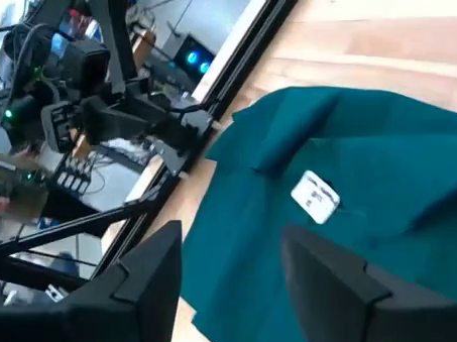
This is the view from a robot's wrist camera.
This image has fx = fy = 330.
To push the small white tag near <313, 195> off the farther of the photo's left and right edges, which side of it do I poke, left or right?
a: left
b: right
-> b
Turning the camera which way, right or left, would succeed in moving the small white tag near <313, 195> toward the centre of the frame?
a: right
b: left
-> a
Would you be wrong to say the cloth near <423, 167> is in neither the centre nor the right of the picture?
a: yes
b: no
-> a
